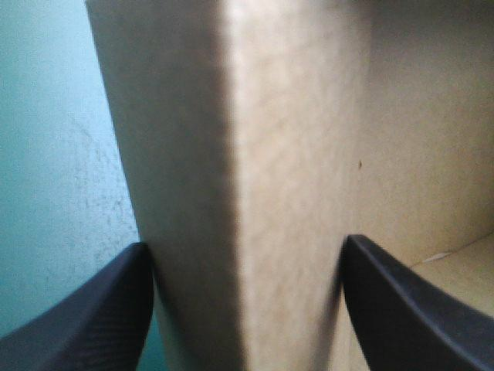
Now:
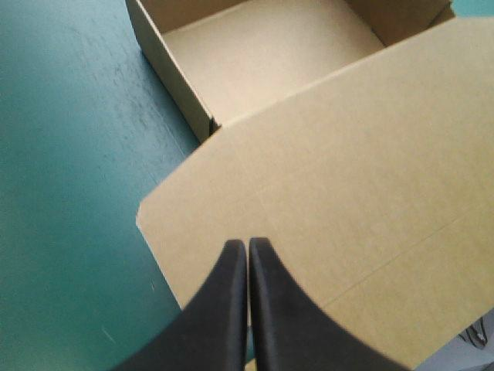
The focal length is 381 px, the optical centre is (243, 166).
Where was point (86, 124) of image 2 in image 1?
[52, 271]
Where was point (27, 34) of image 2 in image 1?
[27, 123]
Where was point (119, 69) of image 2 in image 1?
[120, 205]
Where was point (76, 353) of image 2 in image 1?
out of view
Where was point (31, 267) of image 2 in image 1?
out of view
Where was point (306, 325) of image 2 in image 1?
on the gripper
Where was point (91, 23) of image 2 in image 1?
[108, 137]
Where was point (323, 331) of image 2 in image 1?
on the gripper
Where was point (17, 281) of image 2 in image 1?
out of view
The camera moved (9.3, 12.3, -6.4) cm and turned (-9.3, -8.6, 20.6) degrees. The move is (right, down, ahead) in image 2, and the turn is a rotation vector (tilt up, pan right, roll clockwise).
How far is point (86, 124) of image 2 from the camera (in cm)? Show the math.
Match in image 1: (52, 271)
Lens distortion: small
Without the rotation = (52, 271) rotated by (9.3, 8.6, -20.6) degrees = (157, 249)
Parallax in y = 249 - 124 = 125 px
Pixels from centre = 249 - 166 = 83 px
Depth = (focal length * move down - pixels from centre * move ahead) / parallax = (381 * 12.3 - 83 * (-6.4)) / 125 = (4686.3 - (-531.2)) / 125 = 5217.5 / 125 = 41.7 cm
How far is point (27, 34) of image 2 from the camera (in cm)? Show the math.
Match in image 1: (27, 123)
Lens distortion: small
Without the rotation = (27, 123) rotated by (9.3, 8.6, -20.6) degrees = (82, 131)
Parallax in y = 131 - 34 = 97 px
Pixels from centre = 131 - 166 = -35 px
Depth = (focal length * move down - pixels from centre * move ahead) / parallax = (381 * 12.3 - (-35) * (-6.4)) / 97 = (4686.3 - 224) / 97 = 4462.3 / 97 = 46.0 cm
